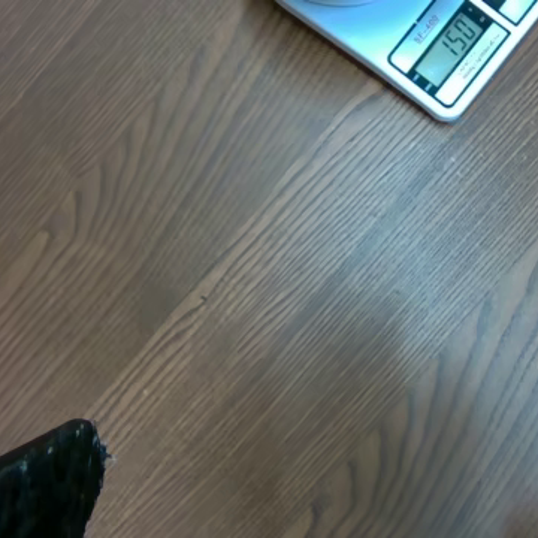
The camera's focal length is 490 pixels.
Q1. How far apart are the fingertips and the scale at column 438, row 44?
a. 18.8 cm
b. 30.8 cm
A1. b.

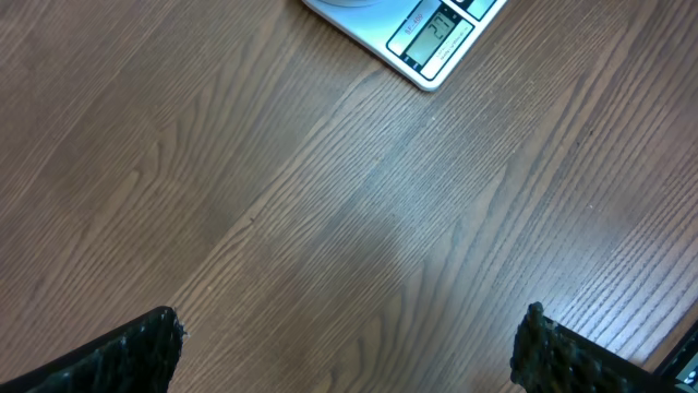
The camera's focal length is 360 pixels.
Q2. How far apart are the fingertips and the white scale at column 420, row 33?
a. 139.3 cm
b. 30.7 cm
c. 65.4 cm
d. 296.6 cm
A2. b.

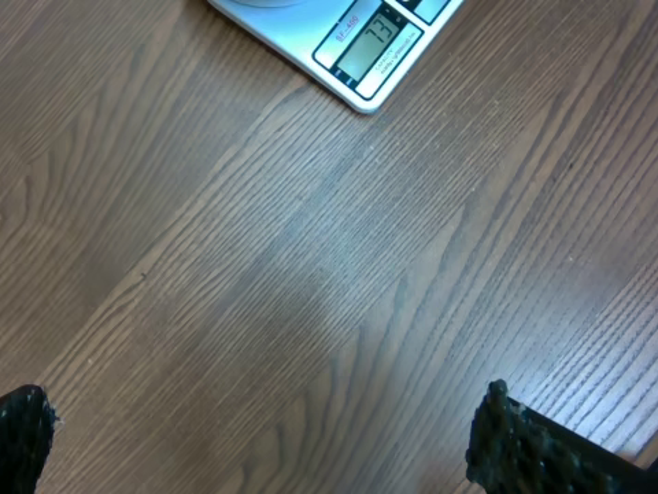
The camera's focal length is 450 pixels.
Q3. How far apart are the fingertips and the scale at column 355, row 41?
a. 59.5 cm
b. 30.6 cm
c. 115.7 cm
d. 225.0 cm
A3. b.

